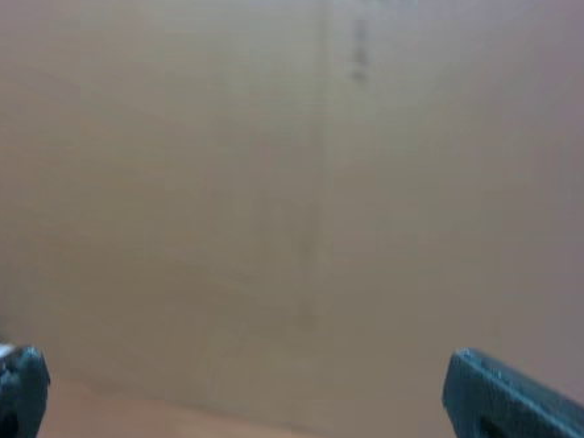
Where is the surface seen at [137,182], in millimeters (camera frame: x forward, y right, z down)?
(636, -238, -56)

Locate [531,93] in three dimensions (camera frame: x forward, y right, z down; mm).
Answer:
(505, 266, -141)

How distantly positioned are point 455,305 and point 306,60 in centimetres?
36.6

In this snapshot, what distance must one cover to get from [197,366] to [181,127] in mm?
372

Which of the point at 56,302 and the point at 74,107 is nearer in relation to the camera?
the point at 74,107

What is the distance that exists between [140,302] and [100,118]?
11.77 inches

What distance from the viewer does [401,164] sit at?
0.553m

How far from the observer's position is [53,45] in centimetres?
61.6

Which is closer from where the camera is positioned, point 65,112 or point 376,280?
point 376,280

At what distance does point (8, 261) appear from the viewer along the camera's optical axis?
2.372 feet

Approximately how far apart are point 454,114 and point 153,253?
0.464m

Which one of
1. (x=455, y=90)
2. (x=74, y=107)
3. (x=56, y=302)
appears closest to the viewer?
(x=455, y=90)

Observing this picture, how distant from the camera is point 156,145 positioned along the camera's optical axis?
0.617 metres

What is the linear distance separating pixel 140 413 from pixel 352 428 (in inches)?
13.26

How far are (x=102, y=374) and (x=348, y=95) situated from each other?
608 mm

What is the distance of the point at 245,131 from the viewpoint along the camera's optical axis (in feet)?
1.922

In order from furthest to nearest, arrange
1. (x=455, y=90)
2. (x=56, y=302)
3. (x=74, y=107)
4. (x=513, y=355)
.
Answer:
(x=56, y=302)
(x=74, y=107)
(x=513, y=355)
(x=455, y=90)

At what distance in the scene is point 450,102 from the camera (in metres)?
0.525

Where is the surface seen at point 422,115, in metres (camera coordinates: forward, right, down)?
(0.535, 0.156, -0.126)

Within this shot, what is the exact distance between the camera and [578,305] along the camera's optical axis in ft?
1.773

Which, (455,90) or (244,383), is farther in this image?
(244,383)

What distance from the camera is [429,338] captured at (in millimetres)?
584

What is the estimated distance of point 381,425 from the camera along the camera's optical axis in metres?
0.615
